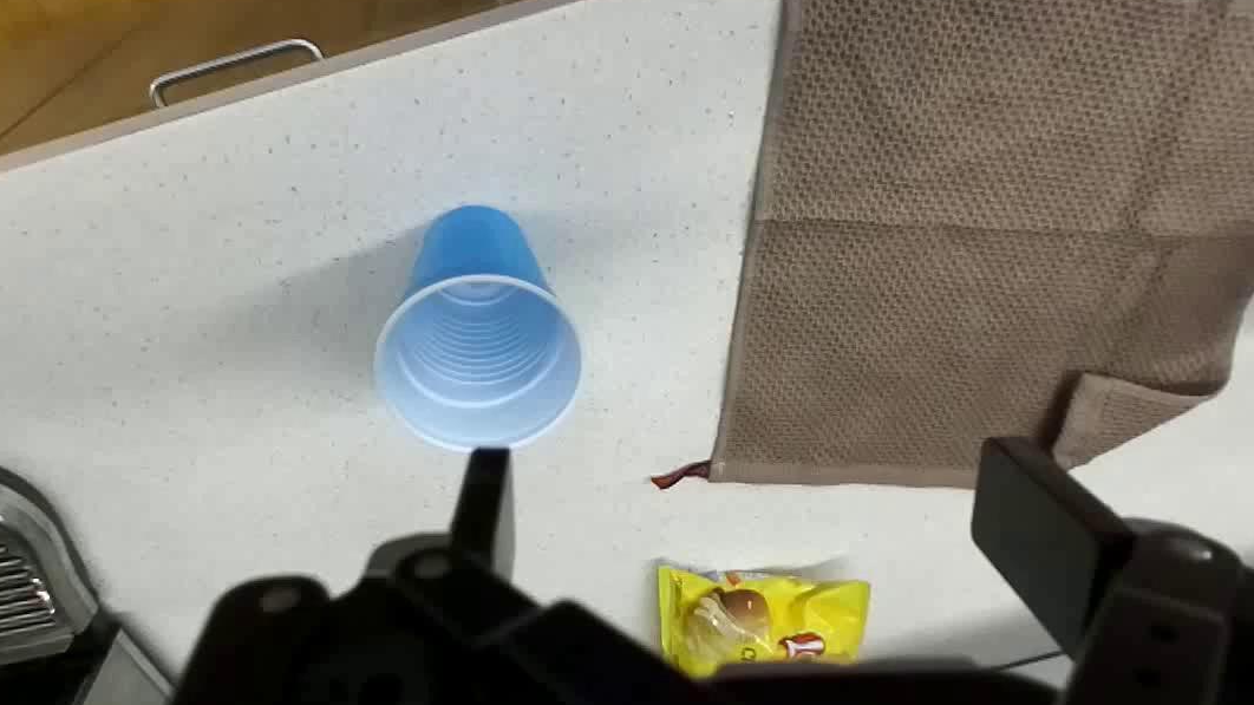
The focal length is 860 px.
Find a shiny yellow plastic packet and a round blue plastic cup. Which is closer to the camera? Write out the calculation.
Shiny yellow plastic packet: at (735, 615), depth: about 61.6 cm
Round blue plastic cup: at (477, 346), depth: about 43.3 cm
Comparison: 43.3 < 61.6
Closer: round blue plastic cup
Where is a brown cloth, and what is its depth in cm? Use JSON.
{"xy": [1044, 161], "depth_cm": 47.6}
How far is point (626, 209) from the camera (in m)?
0.469
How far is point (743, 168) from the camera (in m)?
0.463
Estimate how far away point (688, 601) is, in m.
0.626
